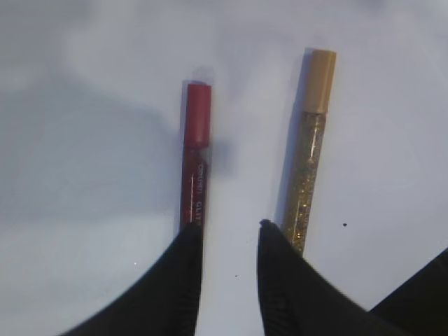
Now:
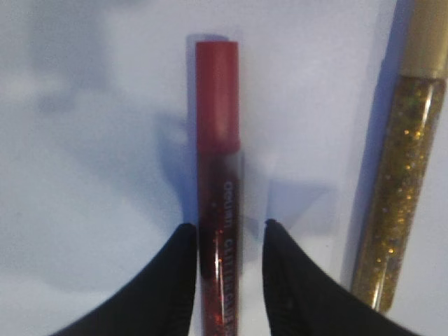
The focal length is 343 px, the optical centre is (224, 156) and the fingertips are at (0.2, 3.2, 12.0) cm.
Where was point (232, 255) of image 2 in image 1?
[201, 212]
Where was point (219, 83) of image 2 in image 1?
[199, 108]
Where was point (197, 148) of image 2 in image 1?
[184, 144]
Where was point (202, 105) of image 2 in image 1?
[189, 120]
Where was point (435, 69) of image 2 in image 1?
[319, 108]
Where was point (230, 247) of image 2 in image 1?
[200, 207]
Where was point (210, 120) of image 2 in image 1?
[193, 130]
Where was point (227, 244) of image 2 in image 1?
[198, 205]
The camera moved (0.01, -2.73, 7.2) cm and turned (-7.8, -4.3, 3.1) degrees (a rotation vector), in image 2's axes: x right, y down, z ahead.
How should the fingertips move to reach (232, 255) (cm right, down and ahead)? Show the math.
Match in image 1: (201, 212)
Lens distortion: small
Corrected for the turn = (201, 212) rotated by (7.8, 4.3, -3.1) degrees = (229, 165)
Shift in y = 165 - 255 = -90 px
Pixels from centre = 165 - 156 = 9 px
Depth = (focal length * move down - pixels from centre * move ahead) / shift = (343 * (-2.73) - 9 * 7.2) / (-90) = (-936.39 - 64.8) / (-90) = -1001.19 / (-90) = 11.1 cm
Right of the camera = (x - centre x) * depth / focal length = (232 - 224) * 11.1 / 343 = 0.3 cm
Down from the camera = (y - centre y) * depth / focal length = (255 - 156) * 11.1 / 343 = 3.2 cm
Offset = (right, down, depth) - fingertips = (0.3, 3.2, 11.1) - (0.2, 3.2, 12.0) = (0.1, 0.0, -0.9) cm
Would closing now pinch that exact spot? yes
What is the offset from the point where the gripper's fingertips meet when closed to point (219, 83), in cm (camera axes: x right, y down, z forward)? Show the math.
Match in image 1: (199, 108)
Lens distortion: small
Corrected for the turn = (199, 108) rotated by (7.8, 4.3, -3.1) degrees = (221, 60)
Shift in y = 60 - 83 = -23 px
Pixels from centre = 60 - 156 = -96 px
Depth = (focal length * move down - pixels from centre * move ahead) / shift = (343 * (-2.73) - (-96) * 7.2) / (-23) = (-936.39 - (-691.2)) / (-23) = -245.19 / (-23) = 10.7 cm
Right of the camera = (x - centre x) * depth / focal length = (219 - 224) * 10.7 / 343 = -0.2 cm
Down from the camera = (y - centre y) * depth / focal length = (83 - 156) * 10.7 / 343 = -2.3 cm
Offset = (right, down, depth) - fingertips = (-0.2, -2.3, 10.7) - (0.2, 3.2, 12.0) = (-0.4, -5.5, -1.3) cm
Would closing now pinch that exact spot? no
